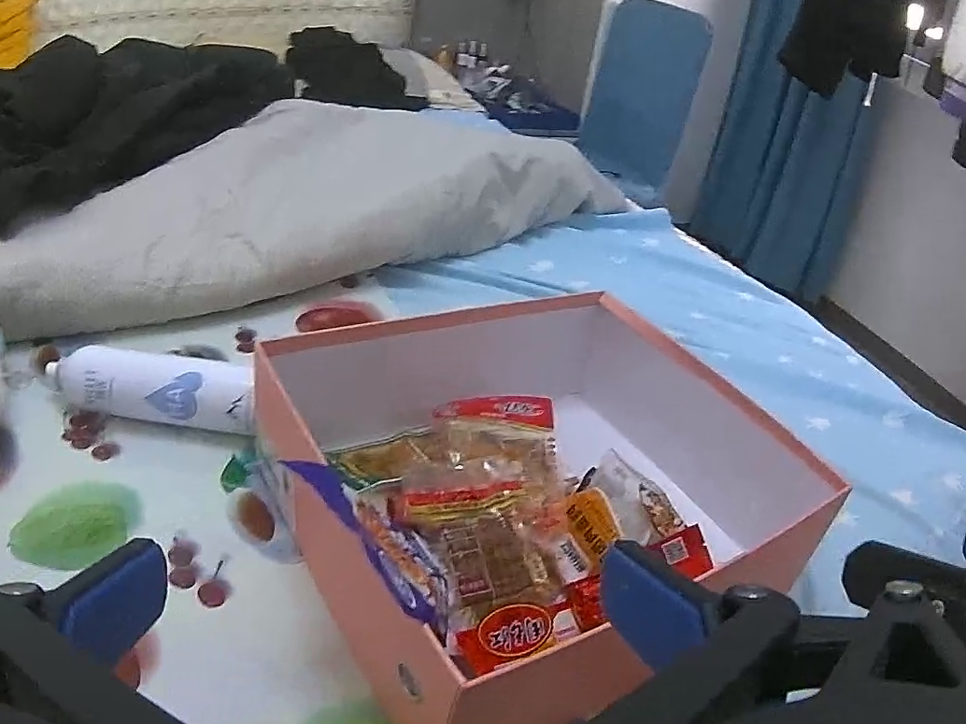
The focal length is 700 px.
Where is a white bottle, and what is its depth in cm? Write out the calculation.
Pixel: (145, 386)
Endpoints: (146, 420), (155, 353)
Span in pixels = √((155 − 146)² + (420 − 353)²) = 68 px
Actual span ≈ 5.8 cm
Distance from the camera = focal length × actual span ÷ span in pixels = 700 × 5.8 ÷ 68 = 59.7 cm
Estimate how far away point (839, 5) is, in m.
1.106
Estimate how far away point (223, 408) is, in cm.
56.1
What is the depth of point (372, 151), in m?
0.939
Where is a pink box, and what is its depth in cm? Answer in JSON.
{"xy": [622, 386], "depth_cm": 62.7}
